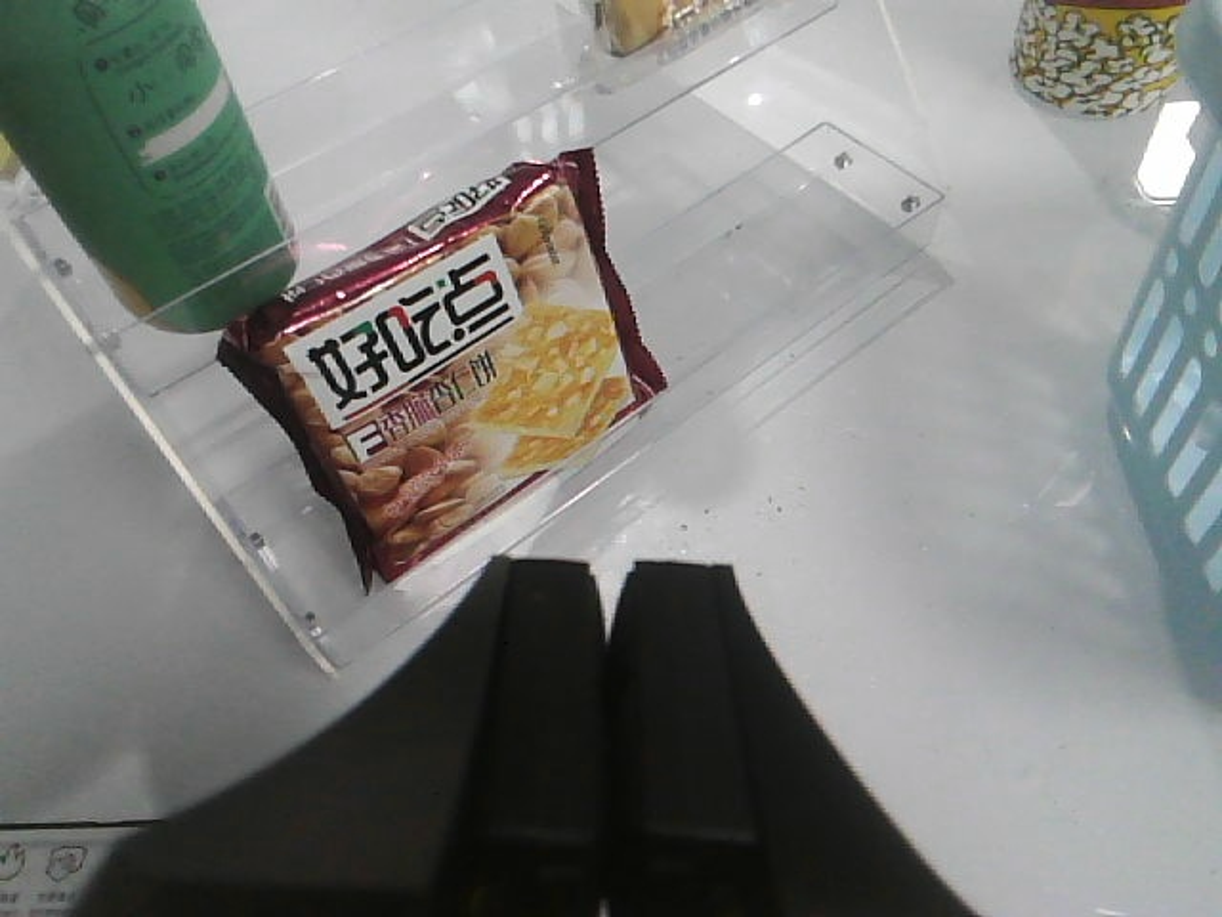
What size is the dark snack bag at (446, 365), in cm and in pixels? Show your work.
Actual size ≈ 13.4 cm
Endpoints: (302, 458), (610, 261)
Size in the image = sqrt((610 - 302)^2 + (458 - 261)^2) = 366 px
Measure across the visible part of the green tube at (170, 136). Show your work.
Actual size ≈ 6.2 cm
Endpoints: (45, 192), (239, 107)
Size in the image = sqrt((239 - 45)^2 + (192 - 107)^2) = 212 px
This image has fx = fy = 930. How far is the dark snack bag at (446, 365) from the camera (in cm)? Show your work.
Depth = focal length * actual size / size in the image = 930 * 13.4 / 366 = 34.0 cm
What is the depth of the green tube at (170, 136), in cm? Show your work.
Depth = focal length * actual size / size in the image = 930 * 6.2 / 212 = 27.2 cm
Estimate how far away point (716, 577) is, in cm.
11.4
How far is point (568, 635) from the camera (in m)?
0.098
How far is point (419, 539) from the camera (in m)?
0.364
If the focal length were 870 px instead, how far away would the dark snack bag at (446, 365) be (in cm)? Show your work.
Depth = focal length * actual size / size in the image = 870 * 13.4 / 366 = 31.9 cm
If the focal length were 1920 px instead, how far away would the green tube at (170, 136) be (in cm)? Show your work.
Depth = focal length * actual size / size in the image = 1920 * 6.2 / 212 = 56.2 cm
